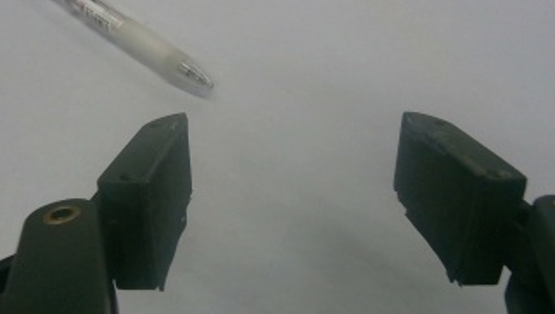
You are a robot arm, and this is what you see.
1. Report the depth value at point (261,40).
Roughly 0.179m
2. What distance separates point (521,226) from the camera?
Roughly 0.072m
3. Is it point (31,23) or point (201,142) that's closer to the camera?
Point (201,142)
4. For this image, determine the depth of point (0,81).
Roughly 0.165m
